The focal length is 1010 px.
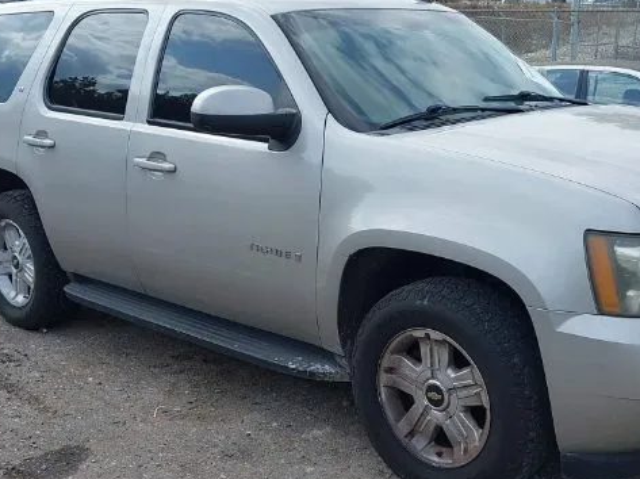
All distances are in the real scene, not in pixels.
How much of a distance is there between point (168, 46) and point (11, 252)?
186 cm

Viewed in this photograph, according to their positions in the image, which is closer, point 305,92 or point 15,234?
point 305,92

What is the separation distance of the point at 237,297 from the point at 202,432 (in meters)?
0.64

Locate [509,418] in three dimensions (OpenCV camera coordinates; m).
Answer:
(0.64, 0.61, 3.40)

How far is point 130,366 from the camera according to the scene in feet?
17.7

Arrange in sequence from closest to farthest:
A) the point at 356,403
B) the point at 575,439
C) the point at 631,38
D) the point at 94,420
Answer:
the point at 575,439 < the point at 356,403 < the point at 94,420 < the point at 631,38

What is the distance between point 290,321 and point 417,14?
1.72 metres

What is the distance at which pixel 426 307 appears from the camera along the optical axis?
140 inches

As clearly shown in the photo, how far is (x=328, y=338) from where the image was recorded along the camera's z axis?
4.12m

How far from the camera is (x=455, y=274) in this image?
3721mm

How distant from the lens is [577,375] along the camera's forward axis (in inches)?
128

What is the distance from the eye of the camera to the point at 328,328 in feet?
13.4

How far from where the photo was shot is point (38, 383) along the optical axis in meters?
5.15

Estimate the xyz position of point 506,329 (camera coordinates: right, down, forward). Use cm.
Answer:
(64, 31, 341)

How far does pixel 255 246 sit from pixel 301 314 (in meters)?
0.35

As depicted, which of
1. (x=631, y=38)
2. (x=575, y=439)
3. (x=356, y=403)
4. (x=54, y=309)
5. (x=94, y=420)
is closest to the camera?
(x=575, y=439)

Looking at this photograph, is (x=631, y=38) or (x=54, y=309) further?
(x=631, y=38)

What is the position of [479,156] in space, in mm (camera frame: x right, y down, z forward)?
(573, -299, 3584)

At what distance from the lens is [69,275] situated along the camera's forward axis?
556cm

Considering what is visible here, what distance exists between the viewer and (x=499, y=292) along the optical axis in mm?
3537

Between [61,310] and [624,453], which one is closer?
[624,453]

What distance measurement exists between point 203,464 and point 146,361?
1361 millimetres

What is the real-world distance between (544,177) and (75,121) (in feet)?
8.80
